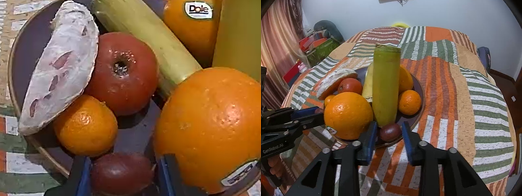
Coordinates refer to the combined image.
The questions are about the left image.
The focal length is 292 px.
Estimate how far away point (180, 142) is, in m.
0.125
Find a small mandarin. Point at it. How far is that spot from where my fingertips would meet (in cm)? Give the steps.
Where the fingertips would meet: pixel (126, 165), depth ~ 13.1 cm
Small mandarin: pixel (86, 125), depth ~ 13.8 cm
Forward = object depth - fingertip depth = 13.8 - 13.1 = 0.7 cm
Right of the fingertips ~ -1.9 cm
Down from the fingertips ~ -1.7 cm
Distance = sqrt(forward**2 + right**2 + down**2) = sqrt(0.7**2 + (-1.9)**2 + (-1.7)**2) = 2.6 cm
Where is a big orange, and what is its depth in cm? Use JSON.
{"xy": [214, 128], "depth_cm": 11.9}
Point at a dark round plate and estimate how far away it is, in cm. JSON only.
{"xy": [20, 64], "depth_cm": 16.9}
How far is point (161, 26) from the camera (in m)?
0.199
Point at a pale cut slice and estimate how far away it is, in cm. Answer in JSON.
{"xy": [60, 68], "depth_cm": 12.1}
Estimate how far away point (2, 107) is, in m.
0.168
